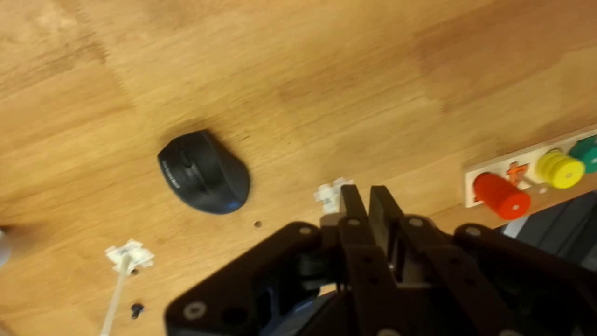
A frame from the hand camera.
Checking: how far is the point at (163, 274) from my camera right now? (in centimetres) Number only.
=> 42.5
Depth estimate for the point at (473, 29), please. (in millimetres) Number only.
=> 346
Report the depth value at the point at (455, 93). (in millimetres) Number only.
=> 375
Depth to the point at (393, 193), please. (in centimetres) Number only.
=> 42.3
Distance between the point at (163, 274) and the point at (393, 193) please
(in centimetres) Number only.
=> 30.3
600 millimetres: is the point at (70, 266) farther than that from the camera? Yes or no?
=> no
